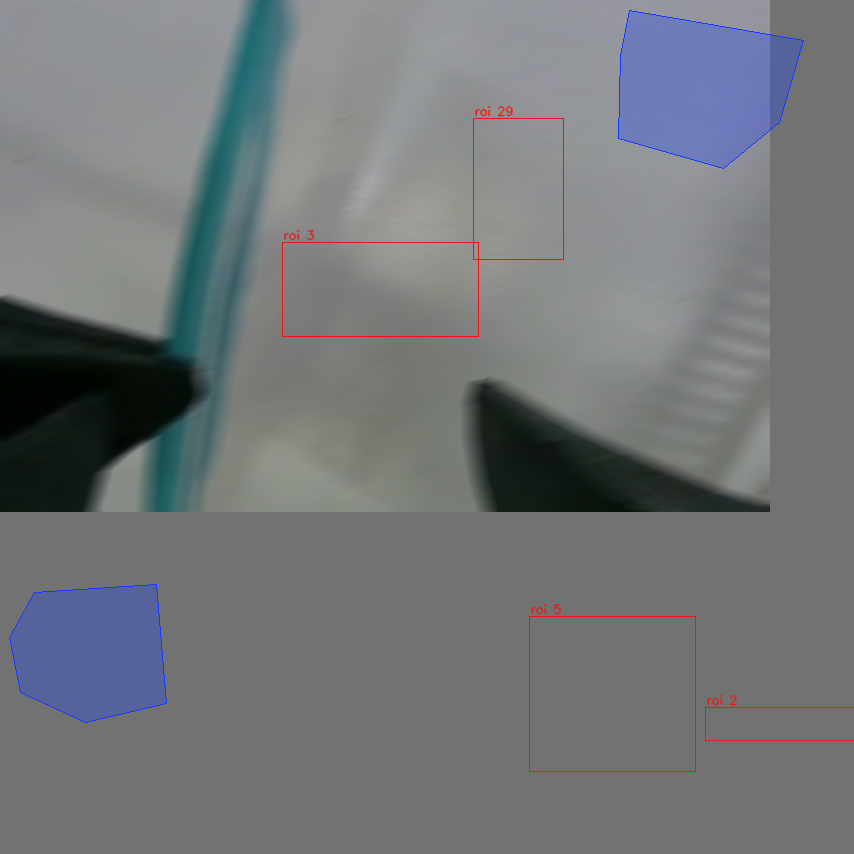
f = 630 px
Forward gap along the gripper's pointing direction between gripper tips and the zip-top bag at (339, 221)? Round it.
0.18 meters forward.
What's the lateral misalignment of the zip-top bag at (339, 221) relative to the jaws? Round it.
My estimate is 0.02 meters to the right.
